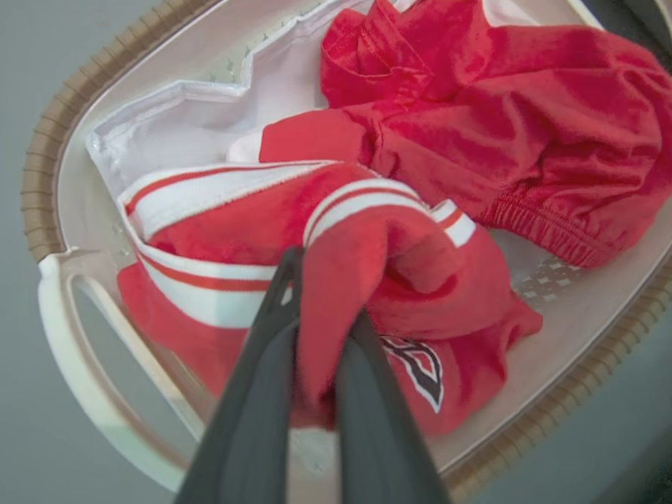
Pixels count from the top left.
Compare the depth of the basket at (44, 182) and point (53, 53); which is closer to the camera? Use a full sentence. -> Comparing the basket at (44, 182) with point (53, 53), the nearer to the camera is the basket at (44, 182).
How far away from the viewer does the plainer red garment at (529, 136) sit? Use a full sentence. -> Measured from the camera, the plainer red garment at (529, 136) is 20.0 cm away.
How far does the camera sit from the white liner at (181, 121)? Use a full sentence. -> Looking through the camera, the white liner at (181, 121) is about 21.2 cm away.
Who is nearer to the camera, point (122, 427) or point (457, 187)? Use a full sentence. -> Of point (122, 427) and point (457, 187), nearest the camera position is point (122, 427).
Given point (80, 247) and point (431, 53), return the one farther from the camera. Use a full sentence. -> Of point (80, 247) and point (431, 53), the one sitting further away is point (431, 53).
